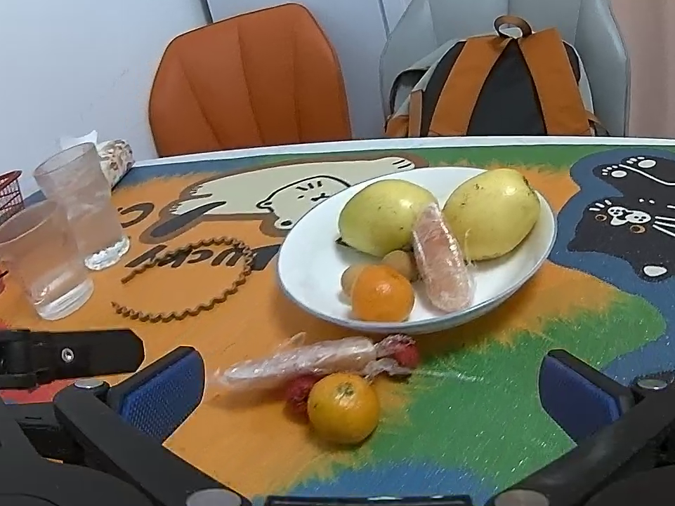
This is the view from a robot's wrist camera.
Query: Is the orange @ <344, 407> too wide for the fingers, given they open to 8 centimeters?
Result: No.
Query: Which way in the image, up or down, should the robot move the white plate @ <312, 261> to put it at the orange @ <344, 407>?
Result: down
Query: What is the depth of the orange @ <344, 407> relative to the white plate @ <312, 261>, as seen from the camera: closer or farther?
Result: closer
